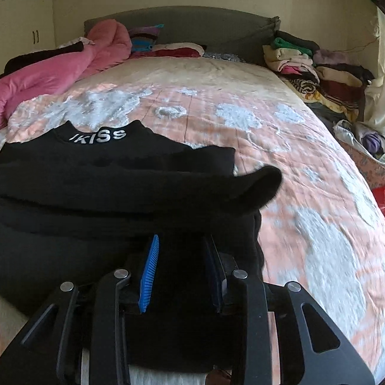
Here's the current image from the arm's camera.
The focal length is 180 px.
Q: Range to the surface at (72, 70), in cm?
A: 49.9
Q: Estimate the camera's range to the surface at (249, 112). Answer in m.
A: 0.365
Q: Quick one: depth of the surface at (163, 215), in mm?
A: 126
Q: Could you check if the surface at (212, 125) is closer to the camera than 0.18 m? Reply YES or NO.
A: NO.
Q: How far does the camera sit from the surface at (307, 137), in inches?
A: 12.3
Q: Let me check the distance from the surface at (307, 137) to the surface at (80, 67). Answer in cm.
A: 87.9
